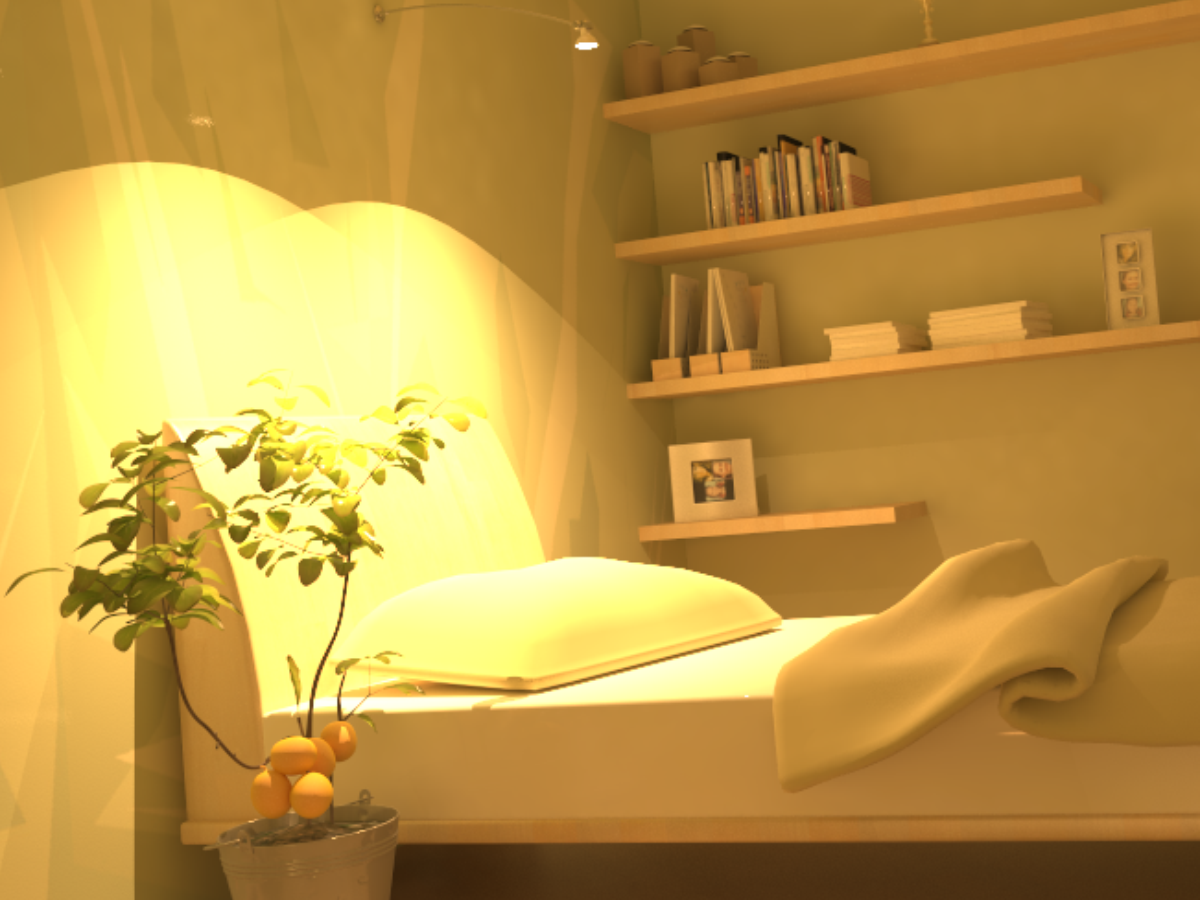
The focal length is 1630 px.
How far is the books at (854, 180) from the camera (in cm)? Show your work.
Edges: (848, 152), (854, 208)
Physical size ≈ 15.6 cm
Size in the image = √((854 − 848)² + (208 − 152)²) = 56 px
Distance = focal length × physical size ÷ size in the image = 1630 × 15.6 ÷ 56 = 454.1 cm
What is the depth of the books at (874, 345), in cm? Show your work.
Edges: (832, 347), (928, 345)
Physical size ≈ 26.4 cm
Size in the image = √((928 − 832)² + (347 − 345)²) = 96 px
Distance = focal length × physical size ÷ size in the image = 1630 × 26.4 ÷ 96 = 448.2 cm
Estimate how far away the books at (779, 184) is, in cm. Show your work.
Edges: (777, 149), (783, 218)
Physical size ≈ 19.4 cm
Size in the image = √((783 − 777)² + (218 − 149)²) = 69 px
Distance = focal length × physical size ÷ size in the image = 1630 × 19.4 ÷ 69 = 458.3 cm
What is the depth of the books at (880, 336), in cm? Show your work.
Edges: (828, 335), (926, 339)
Physical size ≈ 27.0 cm
Size in the image = √((926 − 828)² + (339 − 335)²) = 98 px
Distance = focal length × physical size ÷ size in the image = 1630 × 27.0 ÷ 98 = 449.1 cm
